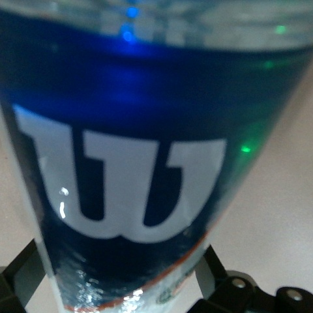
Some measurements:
Distance of the blue tube can located at (122,176) from the gripper fingertips?
1) 7.1 centimetres
2) 12.9 centimetres
3) 4.0 centimetres
4) 2.2 centimetres
-> 1
